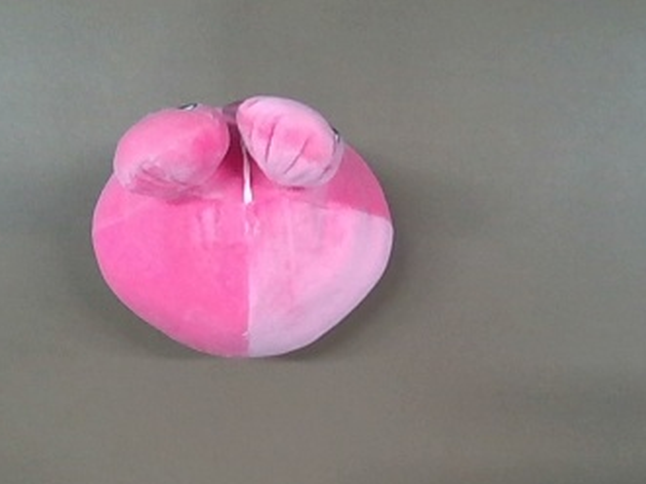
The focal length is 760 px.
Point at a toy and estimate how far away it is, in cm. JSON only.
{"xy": [241, 223], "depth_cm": 40.3}
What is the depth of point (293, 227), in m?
0.41
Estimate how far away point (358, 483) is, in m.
0.58
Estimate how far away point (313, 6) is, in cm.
51.9
